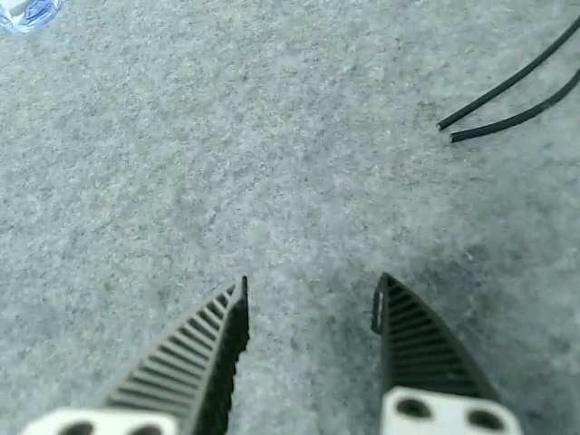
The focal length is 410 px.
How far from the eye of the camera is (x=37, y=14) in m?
0.350

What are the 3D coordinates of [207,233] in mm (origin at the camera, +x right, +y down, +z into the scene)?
(-42, 8, 209)

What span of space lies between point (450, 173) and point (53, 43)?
32.6cm

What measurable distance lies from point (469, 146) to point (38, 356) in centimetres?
23.5

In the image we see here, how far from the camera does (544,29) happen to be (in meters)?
0.209

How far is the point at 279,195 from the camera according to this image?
0.681ft

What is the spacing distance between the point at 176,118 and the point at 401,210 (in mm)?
149

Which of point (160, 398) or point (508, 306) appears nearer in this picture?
point (160, 398)

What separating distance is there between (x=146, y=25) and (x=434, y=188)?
0.246 m

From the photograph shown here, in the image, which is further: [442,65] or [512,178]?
[442,65]

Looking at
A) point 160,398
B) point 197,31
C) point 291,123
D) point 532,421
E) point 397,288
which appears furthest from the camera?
point 197,31

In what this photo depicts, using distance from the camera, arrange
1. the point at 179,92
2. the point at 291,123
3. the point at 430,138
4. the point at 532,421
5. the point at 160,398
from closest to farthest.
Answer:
1. the point at 160,398
2. the point at 532,421
3. the point at 430,138
4. the point at 291,123
5. the point at 179,92

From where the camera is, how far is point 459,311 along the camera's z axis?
161 millimetres

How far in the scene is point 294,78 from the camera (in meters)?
0.241

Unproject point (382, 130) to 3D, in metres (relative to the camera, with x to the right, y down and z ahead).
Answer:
(0.048, -0.044, 0.208)

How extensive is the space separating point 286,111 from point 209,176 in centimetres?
5.7

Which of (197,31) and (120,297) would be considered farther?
(197,31)

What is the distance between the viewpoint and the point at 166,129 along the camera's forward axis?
9.88 inches

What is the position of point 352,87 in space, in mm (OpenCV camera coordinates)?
(36, -72, 226)

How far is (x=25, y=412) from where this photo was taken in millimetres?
194

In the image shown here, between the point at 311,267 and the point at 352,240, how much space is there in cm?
2.3

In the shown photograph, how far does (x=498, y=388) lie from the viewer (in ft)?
0.481

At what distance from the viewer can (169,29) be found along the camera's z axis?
29.5 centimetres
